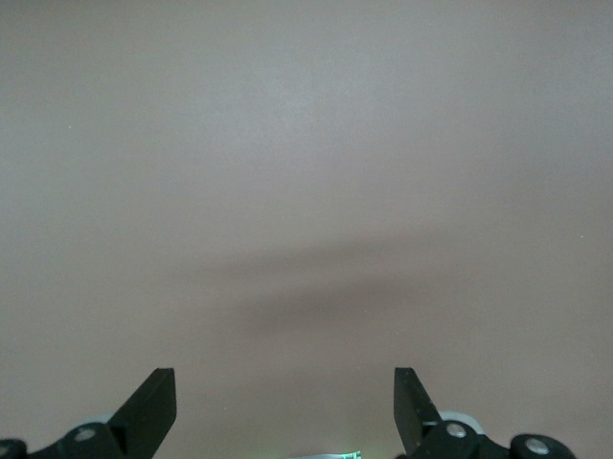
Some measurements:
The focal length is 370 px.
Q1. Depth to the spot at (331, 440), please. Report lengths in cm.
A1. About 67.9cm.

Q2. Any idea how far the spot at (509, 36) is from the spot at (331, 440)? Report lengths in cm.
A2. About 73.5cm.

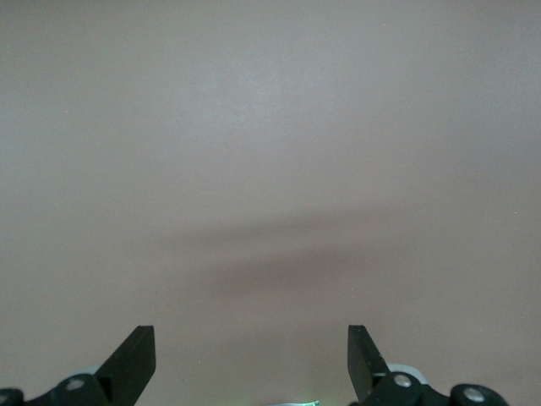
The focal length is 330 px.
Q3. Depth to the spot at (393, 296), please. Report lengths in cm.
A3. About 64.0cm.

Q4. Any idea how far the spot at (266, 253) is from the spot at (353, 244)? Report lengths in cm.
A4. About 16.5cm.

